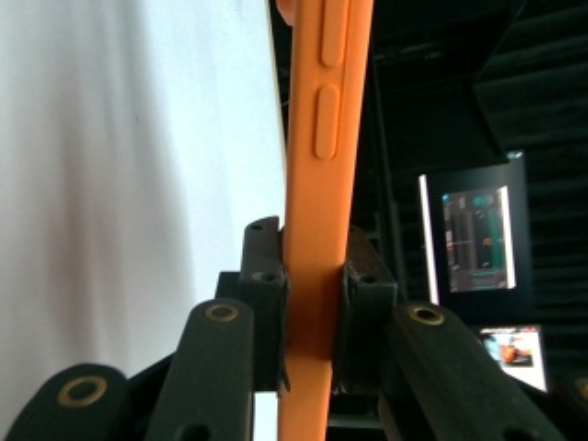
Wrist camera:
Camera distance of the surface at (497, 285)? 59.2 inches
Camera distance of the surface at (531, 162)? 70.8 inches
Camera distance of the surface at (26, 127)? 4.6 inches
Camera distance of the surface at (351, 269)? 3.2 inches
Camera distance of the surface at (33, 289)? 4.5 inches
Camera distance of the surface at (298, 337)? 3.4 inches
